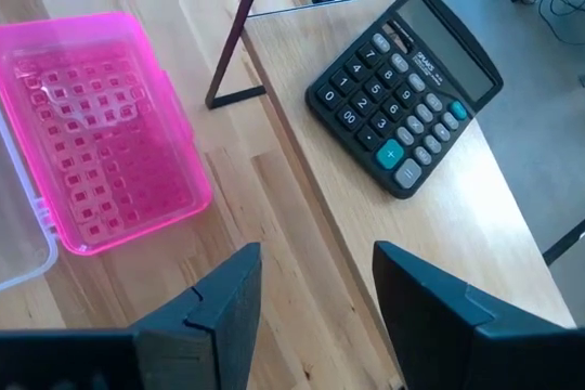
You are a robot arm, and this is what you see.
The gap from the gripper tips to the lid at x=2, y=215 is around 32 cm.
